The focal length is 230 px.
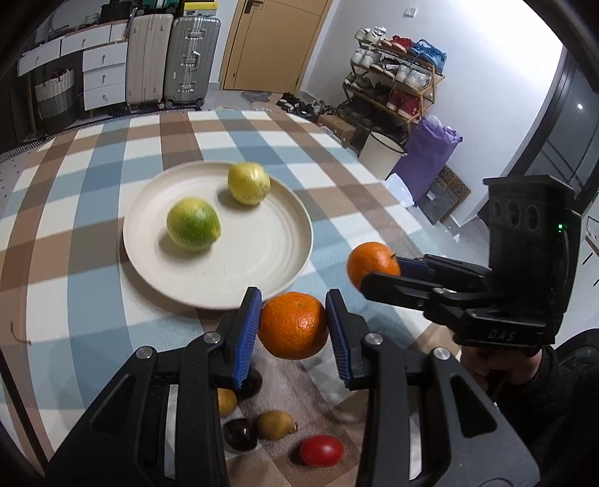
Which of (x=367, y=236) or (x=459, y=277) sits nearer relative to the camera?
(x=459, y=277)

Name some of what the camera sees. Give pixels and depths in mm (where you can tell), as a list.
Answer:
- yellow fruit (248, 183): 244 mm
- checked tablecloth (94, 180)
- green citrus (192, 224): 184 mm
- red tomato (321, 451)
- cream plate (284, 270): 225 mm
- brownish fruit (274, 425): 115 mm

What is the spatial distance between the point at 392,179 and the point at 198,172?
1274 mm

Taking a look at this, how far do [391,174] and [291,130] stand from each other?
1042mm

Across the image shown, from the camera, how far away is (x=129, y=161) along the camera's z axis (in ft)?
0.893

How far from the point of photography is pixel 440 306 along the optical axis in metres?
0.106

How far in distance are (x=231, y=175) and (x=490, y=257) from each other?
0.279 meters

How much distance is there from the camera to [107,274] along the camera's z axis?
0.165 m

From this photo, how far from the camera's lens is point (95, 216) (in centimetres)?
19.6

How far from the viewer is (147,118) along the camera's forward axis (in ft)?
1.206

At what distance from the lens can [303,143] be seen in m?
0.453

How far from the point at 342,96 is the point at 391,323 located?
2264mm

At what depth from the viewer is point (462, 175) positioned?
1187 mm

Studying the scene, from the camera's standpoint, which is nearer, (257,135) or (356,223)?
(356,223)

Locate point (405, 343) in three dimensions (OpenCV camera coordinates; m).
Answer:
(0.124, 0.121, 0.213)

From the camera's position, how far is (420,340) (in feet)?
0.723

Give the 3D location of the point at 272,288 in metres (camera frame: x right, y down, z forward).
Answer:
(-0.019, 0.048, 0.202)

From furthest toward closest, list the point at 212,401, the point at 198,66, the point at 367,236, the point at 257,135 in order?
the point at 198,66 > the point at 257,135 > the point at 367,236 > the point at 212,401
